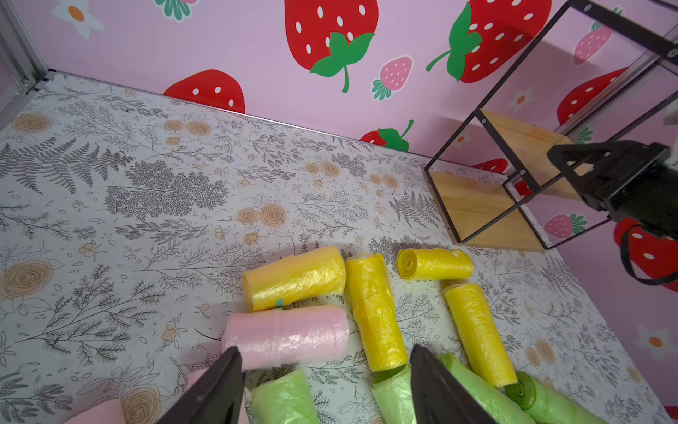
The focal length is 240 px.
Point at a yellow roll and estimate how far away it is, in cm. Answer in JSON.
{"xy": [300, 277], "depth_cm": 29.8}
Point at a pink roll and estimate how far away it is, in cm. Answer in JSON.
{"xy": [276, 337], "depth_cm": 25.3}
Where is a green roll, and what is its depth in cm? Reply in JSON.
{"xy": [283, 404], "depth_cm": 22.5}
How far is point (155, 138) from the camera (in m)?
0.397
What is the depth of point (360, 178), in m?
0.501
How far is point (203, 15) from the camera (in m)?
0.376
